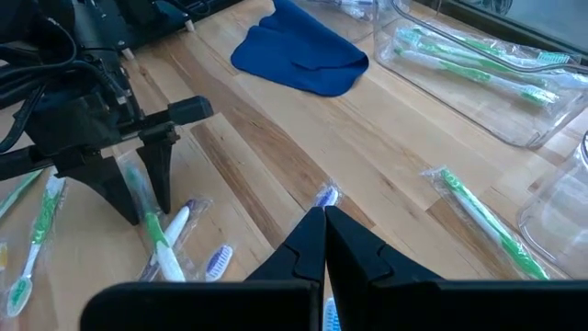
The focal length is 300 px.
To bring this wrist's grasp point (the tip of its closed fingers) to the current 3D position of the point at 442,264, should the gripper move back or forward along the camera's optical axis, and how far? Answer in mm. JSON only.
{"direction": "forward", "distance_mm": 138}

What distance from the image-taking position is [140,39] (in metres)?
0.455

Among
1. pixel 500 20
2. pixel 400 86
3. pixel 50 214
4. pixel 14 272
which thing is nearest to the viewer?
pixel 14 272

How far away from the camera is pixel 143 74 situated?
433mm

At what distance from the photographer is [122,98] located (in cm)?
24.8

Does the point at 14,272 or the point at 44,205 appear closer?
the point at 14,272

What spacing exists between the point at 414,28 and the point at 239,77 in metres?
0.255

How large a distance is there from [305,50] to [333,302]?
1.082 feet

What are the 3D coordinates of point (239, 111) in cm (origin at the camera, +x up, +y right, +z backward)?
(6.6, -7.6, -37.2)

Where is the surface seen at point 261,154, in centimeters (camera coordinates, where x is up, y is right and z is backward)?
(1.2, -4.3, -33.1)

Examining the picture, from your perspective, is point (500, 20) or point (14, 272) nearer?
point (14, 272)

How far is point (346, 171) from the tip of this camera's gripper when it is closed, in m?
0.203

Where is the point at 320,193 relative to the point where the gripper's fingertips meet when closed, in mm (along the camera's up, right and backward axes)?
(-10, 9, -187)

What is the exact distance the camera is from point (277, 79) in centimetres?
39.7

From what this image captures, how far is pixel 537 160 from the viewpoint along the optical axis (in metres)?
0.294

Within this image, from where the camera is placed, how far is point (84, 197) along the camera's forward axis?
1.045ft

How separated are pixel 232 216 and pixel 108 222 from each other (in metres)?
0.128

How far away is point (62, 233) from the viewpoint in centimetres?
29.5

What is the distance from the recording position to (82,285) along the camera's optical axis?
0.866ft

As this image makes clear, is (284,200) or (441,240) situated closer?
(441,240)

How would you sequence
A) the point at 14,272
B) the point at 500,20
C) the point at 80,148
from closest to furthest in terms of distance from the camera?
the point at 80,148 < the point at 14,272 < the point at 500,20

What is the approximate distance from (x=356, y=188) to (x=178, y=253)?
17.8cm

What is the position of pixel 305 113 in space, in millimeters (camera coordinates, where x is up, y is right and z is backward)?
(62, 6, -360)

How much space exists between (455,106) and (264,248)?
10.46 inches

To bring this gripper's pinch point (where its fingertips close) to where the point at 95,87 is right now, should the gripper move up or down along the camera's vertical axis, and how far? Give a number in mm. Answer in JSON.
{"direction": "up", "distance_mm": 76}

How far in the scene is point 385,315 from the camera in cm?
5.1

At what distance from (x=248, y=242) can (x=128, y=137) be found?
143 mm
